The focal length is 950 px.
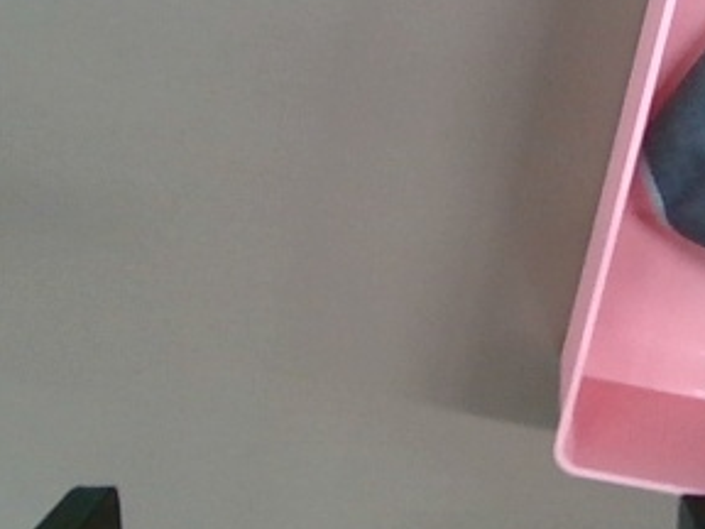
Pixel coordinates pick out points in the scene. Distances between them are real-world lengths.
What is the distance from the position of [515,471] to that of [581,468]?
0.407ft

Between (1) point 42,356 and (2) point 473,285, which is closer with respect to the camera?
(2) point 473,285

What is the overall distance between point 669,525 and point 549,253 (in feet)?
0.654

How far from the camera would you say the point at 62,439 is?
0.639 meters

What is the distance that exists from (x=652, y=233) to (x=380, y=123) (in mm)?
172

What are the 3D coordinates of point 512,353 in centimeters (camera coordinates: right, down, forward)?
(9.9, 5.4, 57.8)

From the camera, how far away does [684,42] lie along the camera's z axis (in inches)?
19.82

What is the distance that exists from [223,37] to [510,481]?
32.3cm

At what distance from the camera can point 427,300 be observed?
1.883 feet

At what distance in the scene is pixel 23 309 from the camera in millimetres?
612

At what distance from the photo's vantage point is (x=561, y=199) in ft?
1.780

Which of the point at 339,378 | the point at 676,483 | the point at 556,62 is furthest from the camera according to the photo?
the point at 339,378

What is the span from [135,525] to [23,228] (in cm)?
20.7

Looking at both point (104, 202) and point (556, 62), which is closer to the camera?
point (556, 62)

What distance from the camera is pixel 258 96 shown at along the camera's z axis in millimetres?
547

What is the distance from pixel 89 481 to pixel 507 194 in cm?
32.8

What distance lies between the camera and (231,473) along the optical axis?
2.071 ft

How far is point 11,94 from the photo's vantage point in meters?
0.567

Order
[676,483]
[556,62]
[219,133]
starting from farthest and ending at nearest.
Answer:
1. [219,133]
2. [556,62]
3. [676,483]

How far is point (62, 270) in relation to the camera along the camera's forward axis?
599mm

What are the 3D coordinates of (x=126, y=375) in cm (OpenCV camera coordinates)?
(-13.8, 6.7, 61.7)

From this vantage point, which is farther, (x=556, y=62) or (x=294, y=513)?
(x=294, y=513)

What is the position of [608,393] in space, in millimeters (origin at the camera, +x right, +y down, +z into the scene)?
(153, 76, 560)
